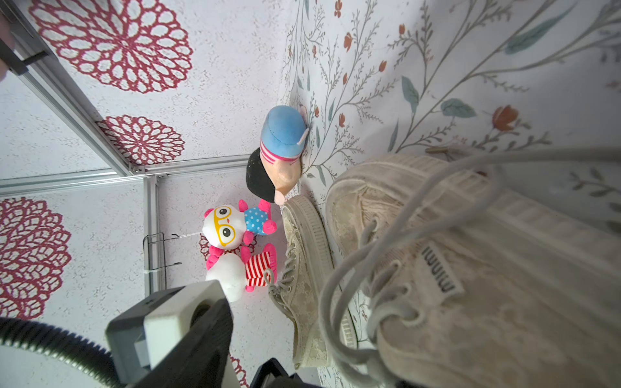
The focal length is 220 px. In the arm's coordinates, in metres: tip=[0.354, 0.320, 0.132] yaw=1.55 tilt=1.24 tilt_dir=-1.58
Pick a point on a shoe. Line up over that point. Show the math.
Shoe: pixel (309, 267)
Going straight down, the gripper lands at: (491, 253)
Gap right in the picture ~ -0.175 m
Gap up in the picture ~ -0.162 m
Picture right, in the arm's axes = (cos(yaw), sin(yaw)) = (cos(1.55), sin(1.55)) = (0.021, 1.000)
Picture up, in the arm's axes = (-sin(yaw), cos(yaw)) = (-1.000, 0.021)
Move = gap right * picture right + gap up * picture up = -0.175 * (0.021, 1.000) + (-0.162) * (-1.000, 0.021) = (0.158, -0.178) m
Target = tip + move = (0.354, 0.320) + (0.158, -0.178) = (0.512, 0.142) m
Length of the move = sqrt(0.158**2 + (-0.178)**2) = 0.238 m
Lined up already (within 0.02 m)? 0.238 >= 0.02, so no
